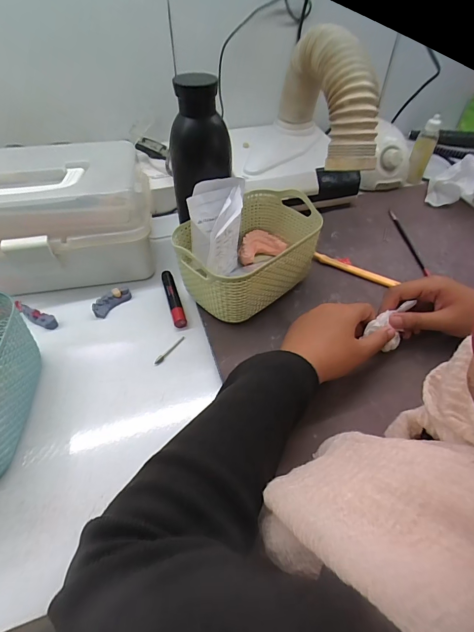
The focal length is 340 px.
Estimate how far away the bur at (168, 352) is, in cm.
38.0
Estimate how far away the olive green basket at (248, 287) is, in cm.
42.2
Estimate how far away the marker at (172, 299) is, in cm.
42.5
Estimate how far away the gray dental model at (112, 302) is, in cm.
42.1
